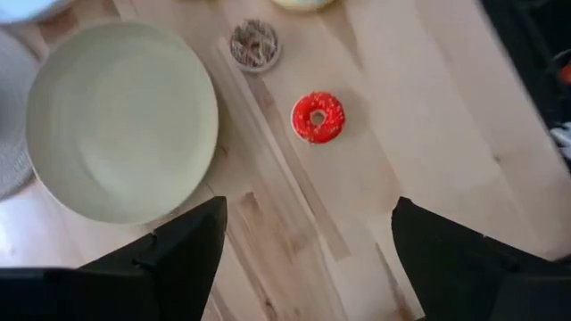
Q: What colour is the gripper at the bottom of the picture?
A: Black
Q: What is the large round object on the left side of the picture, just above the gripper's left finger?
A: A plate
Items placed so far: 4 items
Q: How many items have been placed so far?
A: 4 items
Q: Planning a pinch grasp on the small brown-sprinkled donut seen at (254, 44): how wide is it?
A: Roughly 4.9 cm.
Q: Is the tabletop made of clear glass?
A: No, the tabletop looks like light wood, not clear glass.
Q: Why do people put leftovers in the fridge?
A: The cold slows the growth of germs, so the food stays good to eat for longer.
